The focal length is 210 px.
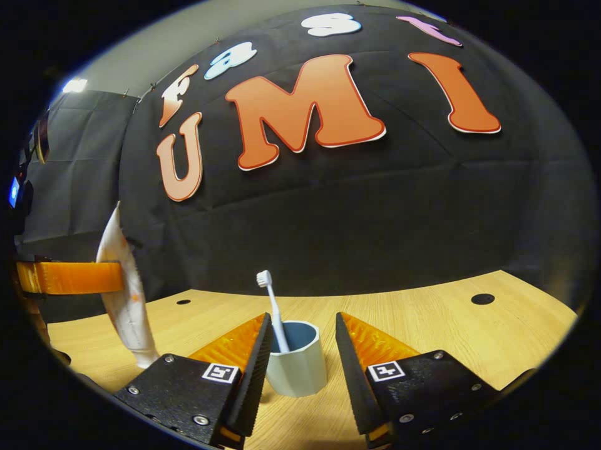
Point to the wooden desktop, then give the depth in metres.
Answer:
[448,337], 0.172 metres

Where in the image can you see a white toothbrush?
(273, 306)

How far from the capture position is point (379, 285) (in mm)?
414

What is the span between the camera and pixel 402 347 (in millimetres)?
79

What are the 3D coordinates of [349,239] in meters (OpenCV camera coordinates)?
(0.103, 0.035, 0.418)

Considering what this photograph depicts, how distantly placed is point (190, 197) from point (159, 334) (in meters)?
0.467

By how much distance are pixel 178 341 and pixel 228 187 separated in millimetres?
439

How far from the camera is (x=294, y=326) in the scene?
0.193 m

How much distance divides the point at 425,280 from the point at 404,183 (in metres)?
0.245

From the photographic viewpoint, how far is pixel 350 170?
0.381 metres

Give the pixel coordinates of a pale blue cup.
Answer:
[297,359]

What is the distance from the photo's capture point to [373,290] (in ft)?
1.385

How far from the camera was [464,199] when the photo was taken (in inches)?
11.82

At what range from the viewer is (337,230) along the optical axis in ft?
1.387

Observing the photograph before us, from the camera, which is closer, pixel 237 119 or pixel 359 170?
pixel 359 170

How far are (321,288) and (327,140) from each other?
385mm

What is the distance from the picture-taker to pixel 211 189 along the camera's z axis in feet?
1.725

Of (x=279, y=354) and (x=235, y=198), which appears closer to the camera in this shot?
(x=279, y=354)

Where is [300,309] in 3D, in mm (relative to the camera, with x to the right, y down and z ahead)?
(1, 211, 407)

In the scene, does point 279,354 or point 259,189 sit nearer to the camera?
point 279,354
